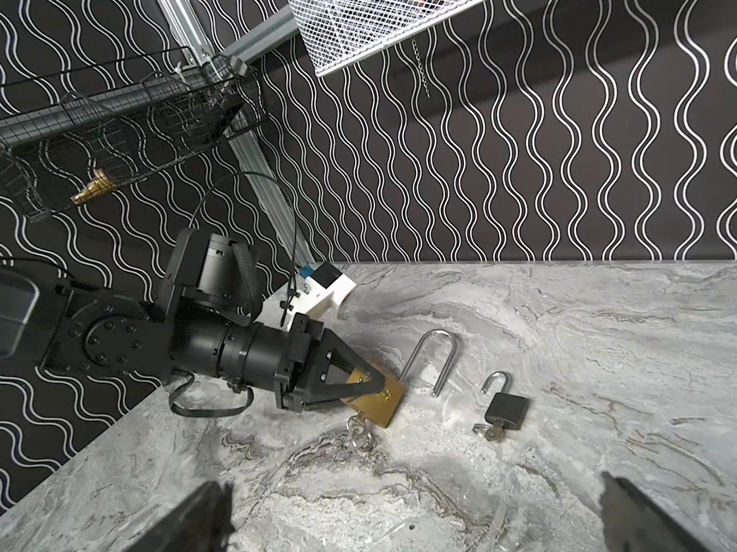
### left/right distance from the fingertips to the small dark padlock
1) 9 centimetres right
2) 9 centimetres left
1

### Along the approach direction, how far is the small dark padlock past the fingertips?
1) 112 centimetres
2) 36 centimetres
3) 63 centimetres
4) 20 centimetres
4

